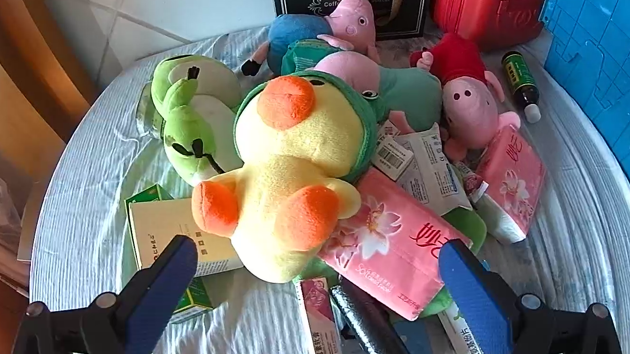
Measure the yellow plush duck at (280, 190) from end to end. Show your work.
True size ≈ 16.3 cm
Endpoints: (241, 260), (342, 81)
Size in the image = √((342 − 241)² + (260 − 81)²) = 206 px
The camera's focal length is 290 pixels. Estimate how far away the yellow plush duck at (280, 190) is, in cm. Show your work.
Depth = focal length × true size / size in the image = 290 × 16.3 / 206 = 22.9 cm
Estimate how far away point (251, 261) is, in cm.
20.0
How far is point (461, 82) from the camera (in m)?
0.30
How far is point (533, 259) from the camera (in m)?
0.27
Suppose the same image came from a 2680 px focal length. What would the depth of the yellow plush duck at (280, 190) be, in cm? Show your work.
Depth = focal length × true size / size in the image = 2680 × 16.3 / 206 = 212.1 cm
